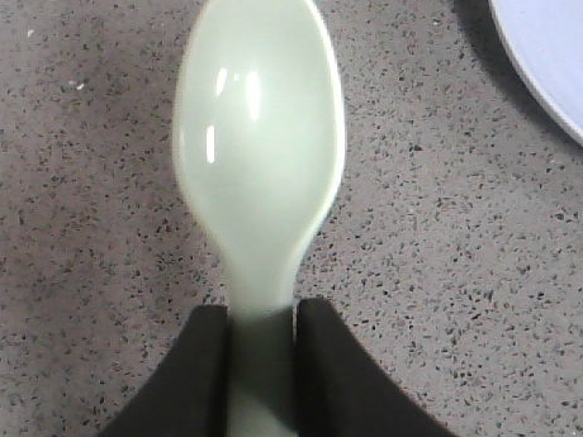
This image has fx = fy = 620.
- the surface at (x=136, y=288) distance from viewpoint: 26 cm
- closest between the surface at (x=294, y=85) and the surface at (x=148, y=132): the surface at (x=294, y=85)
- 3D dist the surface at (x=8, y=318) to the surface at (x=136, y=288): 5 cm
